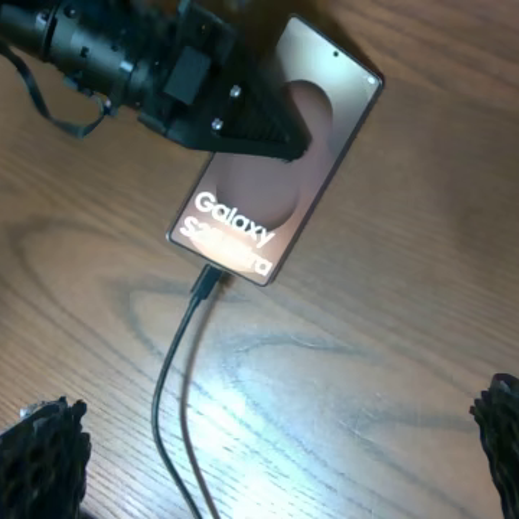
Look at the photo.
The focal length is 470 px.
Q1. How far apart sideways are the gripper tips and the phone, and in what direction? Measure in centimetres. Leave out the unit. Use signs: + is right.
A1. -0.8

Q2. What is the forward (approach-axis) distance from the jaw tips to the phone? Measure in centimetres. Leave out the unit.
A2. 23.5

